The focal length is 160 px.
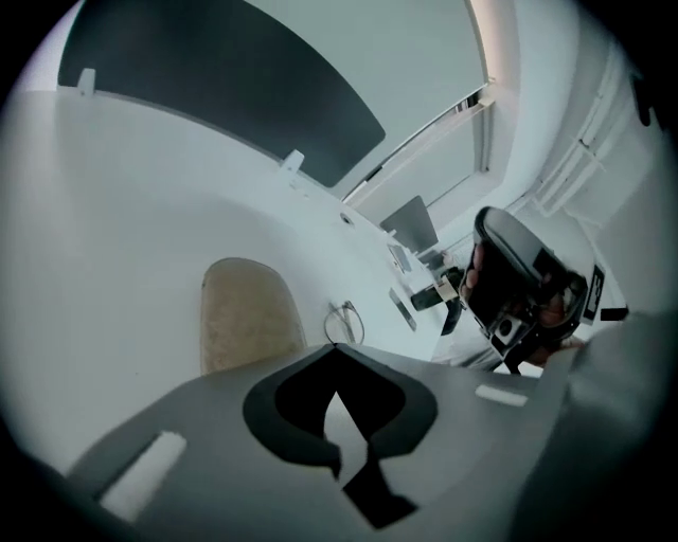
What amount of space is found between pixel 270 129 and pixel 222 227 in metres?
0.279

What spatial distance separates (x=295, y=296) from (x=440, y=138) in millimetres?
1074

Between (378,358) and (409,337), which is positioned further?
(409,337)

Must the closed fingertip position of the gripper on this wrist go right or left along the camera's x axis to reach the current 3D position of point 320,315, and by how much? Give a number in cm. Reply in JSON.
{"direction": "left", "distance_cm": 3.0}

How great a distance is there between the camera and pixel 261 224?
214 mm

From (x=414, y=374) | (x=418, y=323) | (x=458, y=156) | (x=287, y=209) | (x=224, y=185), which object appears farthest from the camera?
(x=458, y=156)

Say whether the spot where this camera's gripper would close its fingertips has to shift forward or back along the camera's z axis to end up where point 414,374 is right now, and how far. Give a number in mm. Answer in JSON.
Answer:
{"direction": "back", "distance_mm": 46}

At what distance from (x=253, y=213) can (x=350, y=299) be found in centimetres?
21.1

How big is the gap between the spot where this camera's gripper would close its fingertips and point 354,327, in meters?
0.147

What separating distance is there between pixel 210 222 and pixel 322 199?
13.23 inches

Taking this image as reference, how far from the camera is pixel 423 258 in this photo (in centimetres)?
192.0

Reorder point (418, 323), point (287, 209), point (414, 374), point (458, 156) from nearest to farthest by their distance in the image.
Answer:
point (414, 374) < point (287, 209) < point (418, 323) < point (458, 156)

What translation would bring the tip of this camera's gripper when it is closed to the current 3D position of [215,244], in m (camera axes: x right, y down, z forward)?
(-0.140, -0.080, 0.038)

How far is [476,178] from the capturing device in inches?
39.83

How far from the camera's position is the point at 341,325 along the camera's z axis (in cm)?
23.0

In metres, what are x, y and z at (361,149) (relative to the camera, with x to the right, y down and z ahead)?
(0.069, -0.334, 0.385)

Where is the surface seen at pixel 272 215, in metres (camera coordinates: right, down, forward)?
(-0.104, -0.087, 0.242)

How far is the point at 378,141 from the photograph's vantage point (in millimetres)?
371

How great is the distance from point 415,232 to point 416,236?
0.076 m

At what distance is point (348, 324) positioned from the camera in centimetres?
24.1

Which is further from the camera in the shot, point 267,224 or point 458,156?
point 458,156

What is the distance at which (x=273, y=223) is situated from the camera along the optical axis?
23.5 centimetres

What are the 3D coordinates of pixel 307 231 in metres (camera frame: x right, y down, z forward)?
(-0.055, -0.071, 0.294)

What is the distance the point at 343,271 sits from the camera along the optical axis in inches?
12.34

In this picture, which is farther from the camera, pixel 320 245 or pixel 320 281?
pixel 320 245

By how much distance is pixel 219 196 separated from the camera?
7.05 inches

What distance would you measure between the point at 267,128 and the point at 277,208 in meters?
0.206
